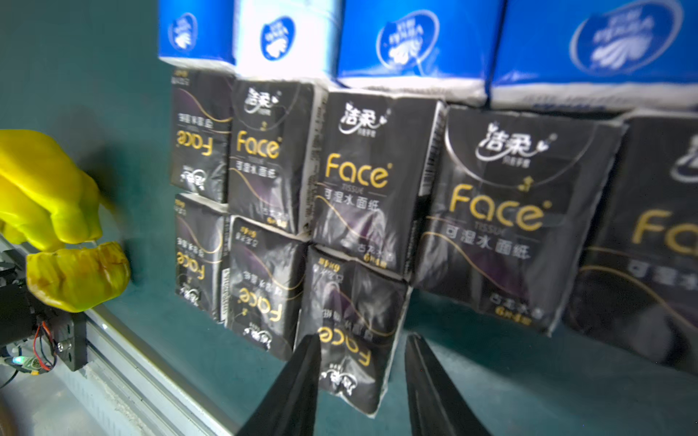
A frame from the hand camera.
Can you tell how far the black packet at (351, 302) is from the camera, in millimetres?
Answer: Around 104 mm.
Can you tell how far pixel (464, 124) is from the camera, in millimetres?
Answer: Around 79 mm.
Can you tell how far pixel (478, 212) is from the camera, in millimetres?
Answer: Around 80 mm.
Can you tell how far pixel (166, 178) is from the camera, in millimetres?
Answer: Around 181 mm.
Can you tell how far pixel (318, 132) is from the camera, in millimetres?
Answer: Around 104 mm.
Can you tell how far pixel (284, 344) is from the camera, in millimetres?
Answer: Around 122 mm.
